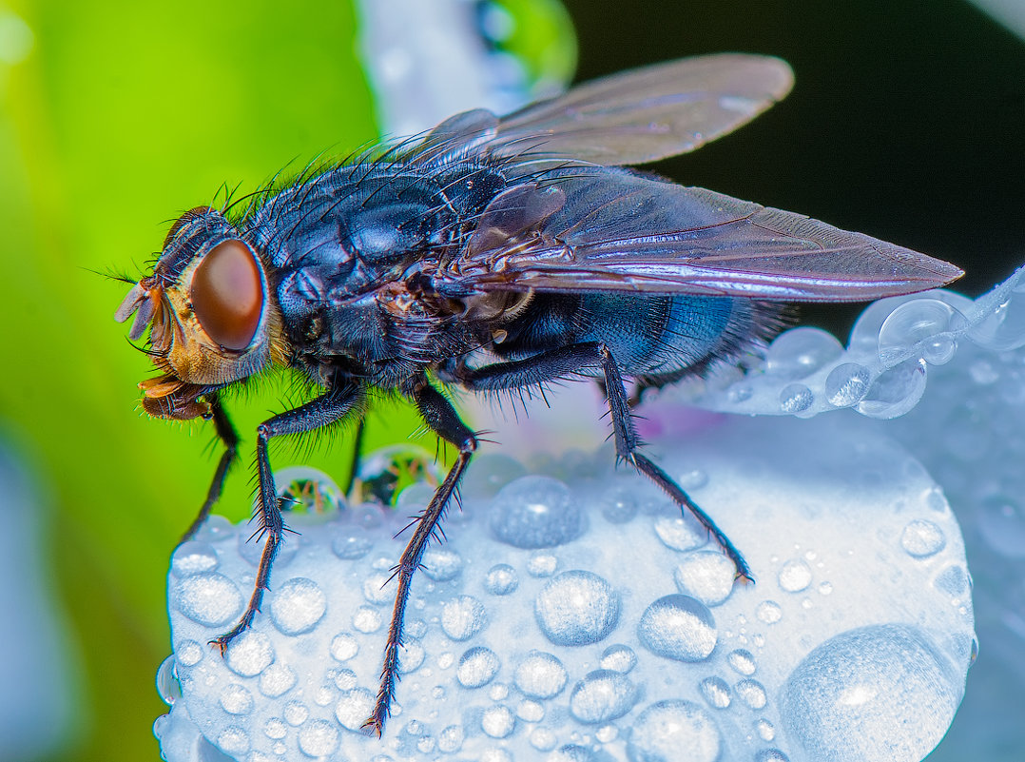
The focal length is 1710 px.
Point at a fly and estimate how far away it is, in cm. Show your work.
Position in the image: (497, 283)
Edges: (141, 386), (958, 270)
Size in pixels = sqrt((958 - 141)**2 + (386 - 270)**2) = 825 px
True size ~ 1.3 cm
Distance from the camera = focal length * true size / size in pixels = 1710 * 1.3 / 825 = 2.7 cm
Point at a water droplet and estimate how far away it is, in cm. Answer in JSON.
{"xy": [535, 514], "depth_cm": 2.5}
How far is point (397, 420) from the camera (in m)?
0.030
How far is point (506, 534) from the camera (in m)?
0.025
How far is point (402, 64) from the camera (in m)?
0.032
